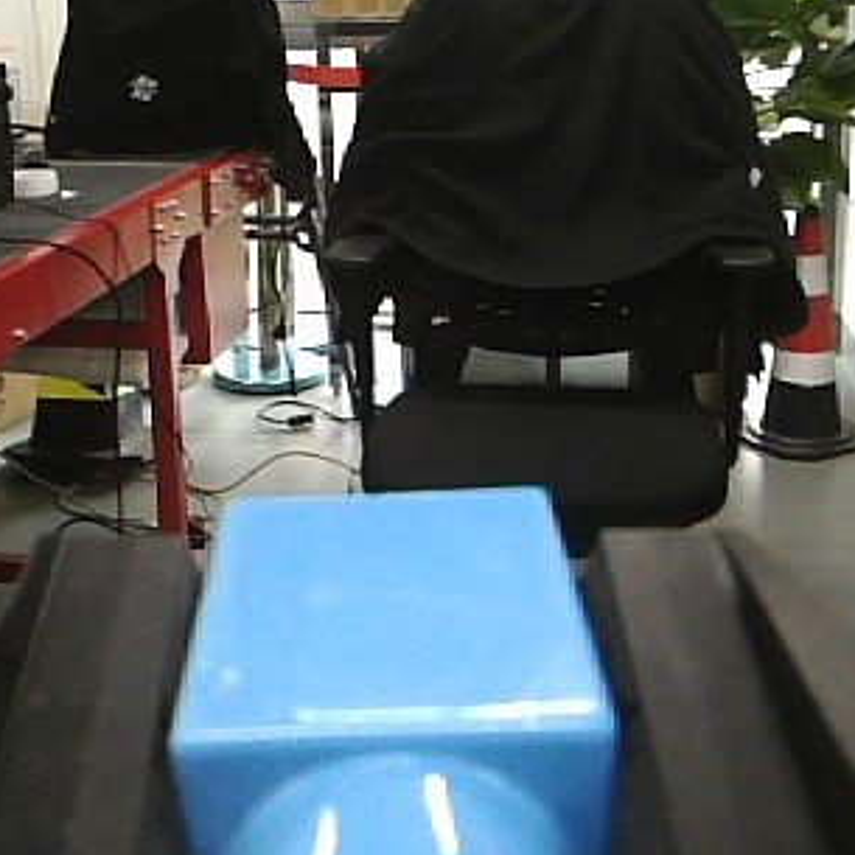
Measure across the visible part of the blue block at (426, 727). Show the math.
Physical size ≈ 2.7 cm
Edges: (175, 718), (615, 735)
Size in pixels = √((615 - 175)² + (735 - 718)²) = 440 px
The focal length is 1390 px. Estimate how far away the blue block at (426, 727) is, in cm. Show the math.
Depth = focal length × physical size / size in pixels = 1390 × 2.7 / 440 = 8.5 cm
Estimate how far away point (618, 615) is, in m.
0.095
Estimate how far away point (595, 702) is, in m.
0.086
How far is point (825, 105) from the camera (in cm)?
288.0
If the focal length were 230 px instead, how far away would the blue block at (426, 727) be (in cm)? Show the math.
Depth = focal length × physical size / size in pixels = 230 × 2.7 / 440 = 1.4 cm
